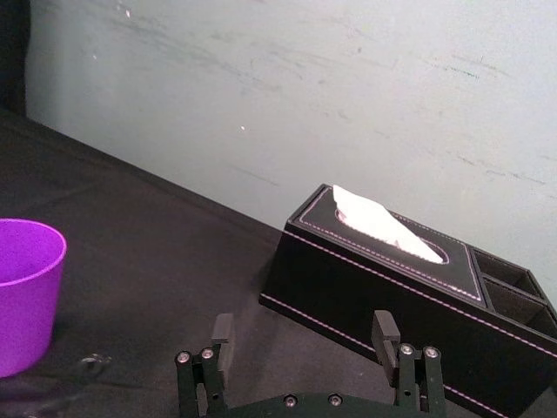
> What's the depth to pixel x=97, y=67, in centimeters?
78.8 cm
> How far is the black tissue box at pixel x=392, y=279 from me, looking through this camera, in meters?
0.276 m
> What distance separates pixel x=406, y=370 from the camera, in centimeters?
14.4 cm
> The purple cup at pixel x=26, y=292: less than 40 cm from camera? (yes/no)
Yes
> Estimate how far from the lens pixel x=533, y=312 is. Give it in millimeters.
304 mm
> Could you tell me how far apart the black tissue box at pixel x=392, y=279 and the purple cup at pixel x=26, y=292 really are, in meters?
0.244 m
